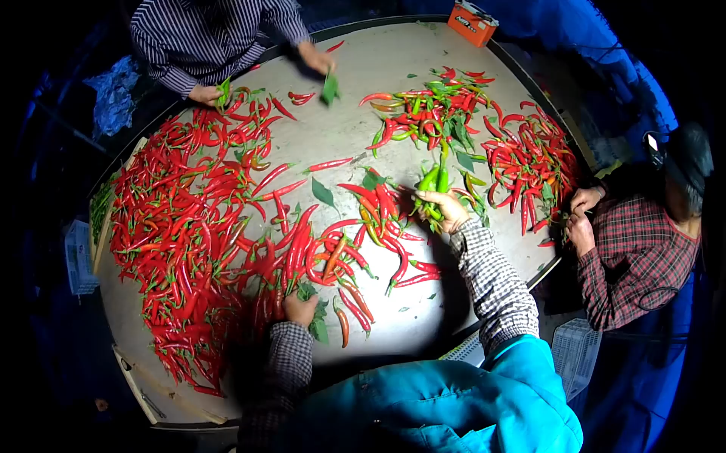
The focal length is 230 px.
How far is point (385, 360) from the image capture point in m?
0.539

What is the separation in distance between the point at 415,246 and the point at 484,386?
1.323 feet

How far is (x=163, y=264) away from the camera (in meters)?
0.488

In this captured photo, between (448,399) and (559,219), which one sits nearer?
(448,399)

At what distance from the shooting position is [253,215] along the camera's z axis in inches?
23.11

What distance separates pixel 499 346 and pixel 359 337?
0.355 metres

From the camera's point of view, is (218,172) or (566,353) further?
(566,353)

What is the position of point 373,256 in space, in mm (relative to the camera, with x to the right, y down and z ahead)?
(22, 66, 571)

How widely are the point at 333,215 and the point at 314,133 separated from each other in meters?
0.262

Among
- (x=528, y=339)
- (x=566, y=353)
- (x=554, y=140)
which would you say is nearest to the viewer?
(x=528, y=339)

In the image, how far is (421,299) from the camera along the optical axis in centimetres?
55.4

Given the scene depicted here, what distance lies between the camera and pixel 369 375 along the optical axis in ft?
1.019

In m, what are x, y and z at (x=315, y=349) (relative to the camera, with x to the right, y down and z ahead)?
(-0.120, 0.292, 0.506)

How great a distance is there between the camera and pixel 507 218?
0.599 m

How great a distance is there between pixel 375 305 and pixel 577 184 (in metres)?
0.873

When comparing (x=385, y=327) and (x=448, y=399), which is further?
(x=385, y=327)

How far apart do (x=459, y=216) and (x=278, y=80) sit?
2.498 feet

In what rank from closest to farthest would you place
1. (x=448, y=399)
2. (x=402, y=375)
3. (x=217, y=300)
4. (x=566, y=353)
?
(x=448, y=399) → (x=402, y=375) → (x=217, y=300) → (x=566, y=353)

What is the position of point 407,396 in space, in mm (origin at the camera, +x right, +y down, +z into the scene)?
(52, 205, 227)

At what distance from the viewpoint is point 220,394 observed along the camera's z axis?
1.496ft

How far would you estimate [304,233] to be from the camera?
1.831 feet

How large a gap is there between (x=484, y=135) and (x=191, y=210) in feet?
3.082

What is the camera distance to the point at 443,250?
56.9 cm
